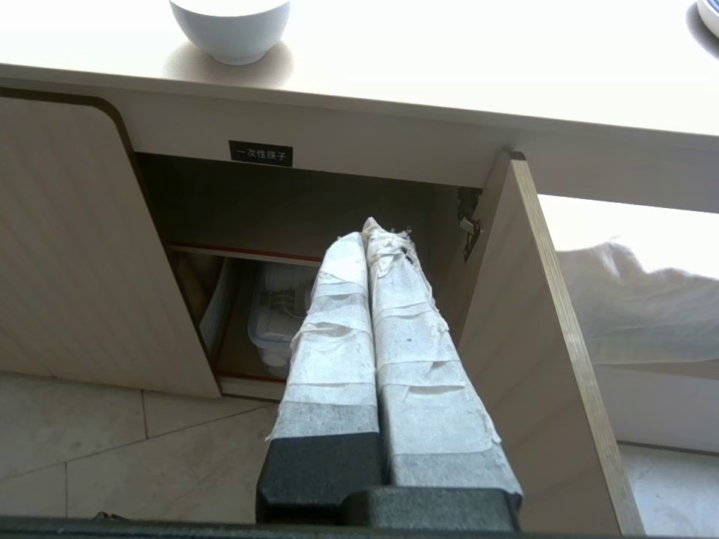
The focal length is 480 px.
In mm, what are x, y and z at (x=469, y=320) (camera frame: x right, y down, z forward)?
(124, 59, 558)

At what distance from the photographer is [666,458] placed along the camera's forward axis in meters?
1.235

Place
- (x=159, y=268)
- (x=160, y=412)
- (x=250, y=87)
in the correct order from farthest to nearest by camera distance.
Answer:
(x=160, y=412) > (x=159, y=268) > (x=250, y=87)

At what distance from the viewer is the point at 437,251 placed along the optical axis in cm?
76.4

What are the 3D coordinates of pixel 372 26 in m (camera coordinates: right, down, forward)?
(0.013, -0.247, 0.494)

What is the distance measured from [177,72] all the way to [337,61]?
5.77 inches

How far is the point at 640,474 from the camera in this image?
120.2cm

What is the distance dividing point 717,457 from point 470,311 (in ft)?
3.670

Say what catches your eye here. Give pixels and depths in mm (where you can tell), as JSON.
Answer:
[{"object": "red-edged shelf", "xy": [243, 254], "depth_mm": 854}, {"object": "cream counter", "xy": [444, 82], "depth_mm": 451}, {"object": "small white bowl", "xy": [231, 28], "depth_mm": 389}, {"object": "clear box", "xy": [275, 323]}]

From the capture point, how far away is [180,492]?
42.42 inches

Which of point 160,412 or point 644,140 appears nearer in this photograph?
point 644,140

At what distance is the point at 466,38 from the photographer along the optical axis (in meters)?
0.497

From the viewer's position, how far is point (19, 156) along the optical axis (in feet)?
1.661

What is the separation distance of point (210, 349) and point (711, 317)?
97.3 cm

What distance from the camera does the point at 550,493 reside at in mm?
365

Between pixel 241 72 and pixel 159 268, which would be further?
pixel 159 268

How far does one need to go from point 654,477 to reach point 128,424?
1.281m

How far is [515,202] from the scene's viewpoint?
44.4 cm
